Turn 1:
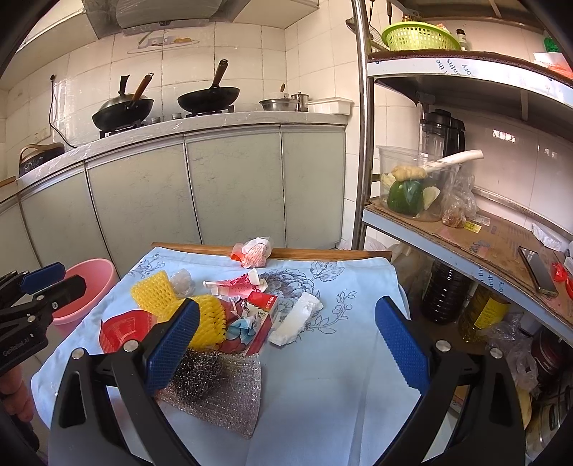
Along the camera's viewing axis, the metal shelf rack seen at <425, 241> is 42.2 cm out.
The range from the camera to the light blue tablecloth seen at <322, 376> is 20.4 cm.
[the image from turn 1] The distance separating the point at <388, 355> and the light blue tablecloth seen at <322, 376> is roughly 8.3 cm.
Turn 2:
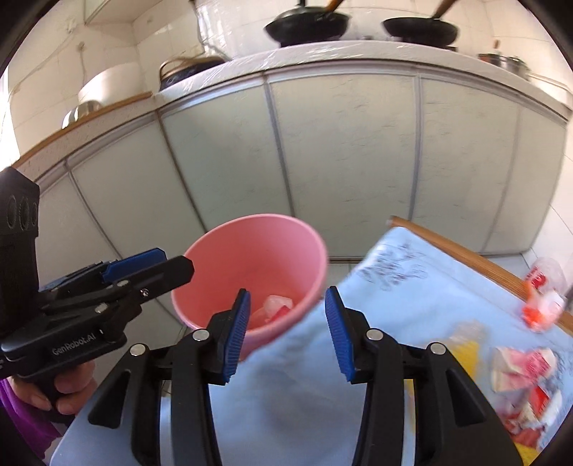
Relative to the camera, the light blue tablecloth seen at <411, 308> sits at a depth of 20.7 cm.
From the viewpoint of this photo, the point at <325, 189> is 66.0 cm away.
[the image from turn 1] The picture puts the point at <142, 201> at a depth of 67.5 cm.
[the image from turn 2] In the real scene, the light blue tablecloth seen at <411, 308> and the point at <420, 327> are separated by 2.6 cm, point to point.
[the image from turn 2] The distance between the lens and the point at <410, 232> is 28.3 cm.
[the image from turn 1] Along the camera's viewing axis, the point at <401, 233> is 47.7 cm out.
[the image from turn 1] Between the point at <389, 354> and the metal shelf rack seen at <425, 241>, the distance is 30.6 cm.
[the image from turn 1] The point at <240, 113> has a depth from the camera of 72.9 cm.
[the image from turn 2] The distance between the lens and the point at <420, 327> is 18.8 cm.
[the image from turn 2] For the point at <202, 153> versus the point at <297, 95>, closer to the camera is the point at <297, 95>.
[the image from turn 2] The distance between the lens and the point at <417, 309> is 20.4 cm.
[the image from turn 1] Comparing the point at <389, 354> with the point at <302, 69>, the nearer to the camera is the point at <389, 354>.
